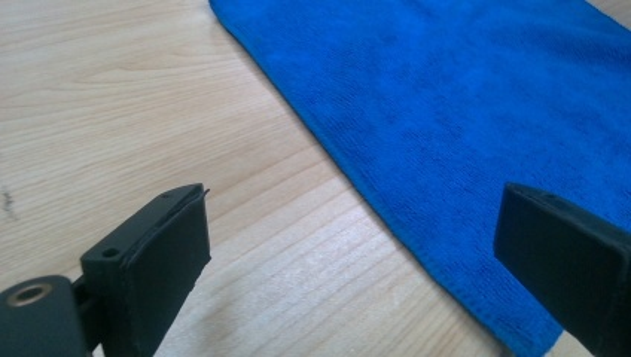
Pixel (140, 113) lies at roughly 16.4 cm from the camera.
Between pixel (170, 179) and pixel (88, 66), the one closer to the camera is pixel (170, 179).
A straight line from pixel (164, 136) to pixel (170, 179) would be 2.6 cm long.
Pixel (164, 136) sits 15.8 cm from the camera.
